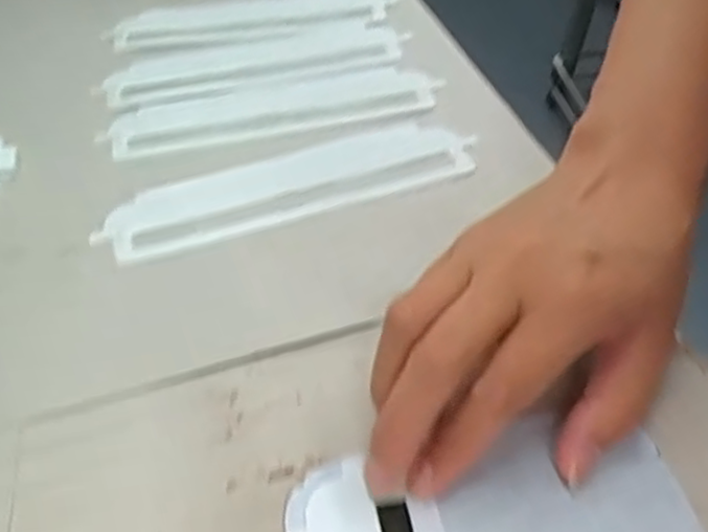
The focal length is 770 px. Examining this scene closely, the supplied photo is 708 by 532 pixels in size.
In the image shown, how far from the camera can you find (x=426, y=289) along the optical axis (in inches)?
10.30

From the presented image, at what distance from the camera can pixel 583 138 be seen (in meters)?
0.304

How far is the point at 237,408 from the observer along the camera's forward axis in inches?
11.54

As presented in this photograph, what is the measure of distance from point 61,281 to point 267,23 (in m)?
0.228

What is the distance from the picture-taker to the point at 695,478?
0.259 meters

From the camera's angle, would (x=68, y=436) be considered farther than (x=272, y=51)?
No

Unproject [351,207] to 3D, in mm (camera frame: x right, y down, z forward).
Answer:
(-1, -27, 364)

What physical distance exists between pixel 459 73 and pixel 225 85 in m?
0.135

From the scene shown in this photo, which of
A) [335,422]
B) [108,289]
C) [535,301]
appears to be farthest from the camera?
[108,289]

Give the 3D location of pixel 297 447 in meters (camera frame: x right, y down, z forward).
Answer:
(-0.020, 0.066, 0.277)

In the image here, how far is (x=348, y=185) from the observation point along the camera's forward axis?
0.376 meters

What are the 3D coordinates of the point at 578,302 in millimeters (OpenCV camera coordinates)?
(72, 12, 249)

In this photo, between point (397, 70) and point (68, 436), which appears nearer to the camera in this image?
point (68, 436)

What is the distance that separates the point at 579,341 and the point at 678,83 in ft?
0.375

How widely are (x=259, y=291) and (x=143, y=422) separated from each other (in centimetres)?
9.1

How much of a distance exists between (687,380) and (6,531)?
0.249 m

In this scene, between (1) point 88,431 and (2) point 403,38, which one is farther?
(2) point 403,38

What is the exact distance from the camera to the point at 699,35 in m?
0.302

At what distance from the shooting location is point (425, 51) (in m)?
0.462

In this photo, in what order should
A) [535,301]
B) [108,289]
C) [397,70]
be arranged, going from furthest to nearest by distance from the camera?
[397,70] → [108,289] → [535,301]

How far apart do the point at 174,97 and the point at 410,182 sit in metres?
0.160

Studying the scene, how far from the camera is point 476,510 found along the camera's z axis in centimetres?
25.7

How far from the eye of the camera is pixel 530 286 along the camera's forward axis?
25.2 cm
